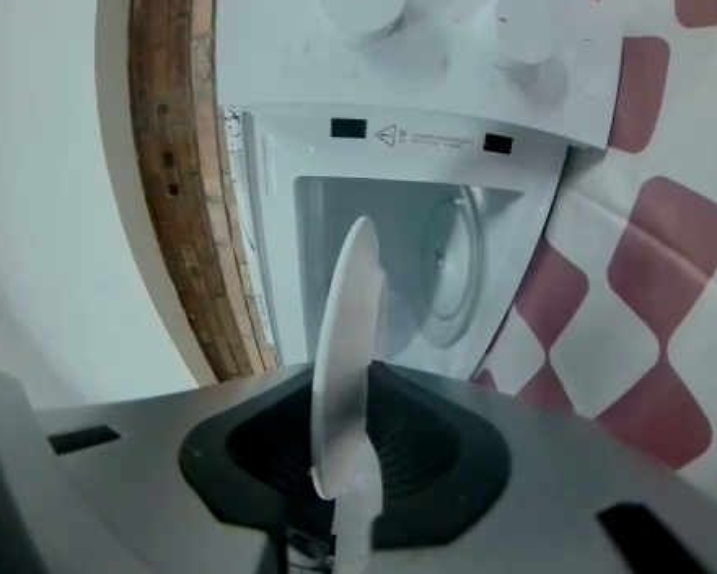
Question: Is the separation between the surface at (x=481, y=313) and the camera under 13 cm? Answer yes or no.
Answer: No.

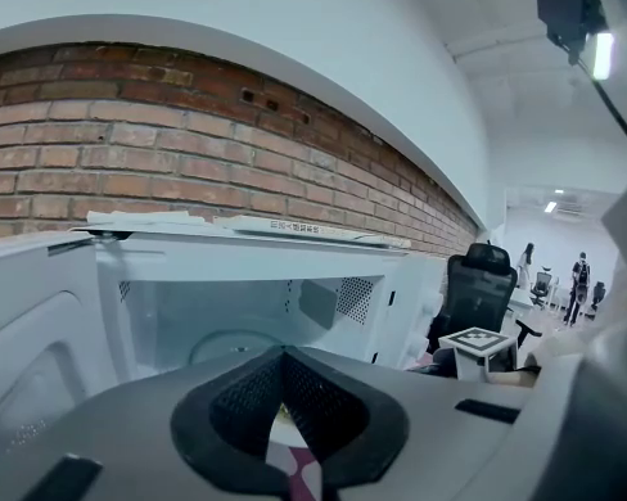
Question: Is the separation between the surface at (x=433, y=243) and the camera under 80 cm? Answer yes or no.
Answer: No.

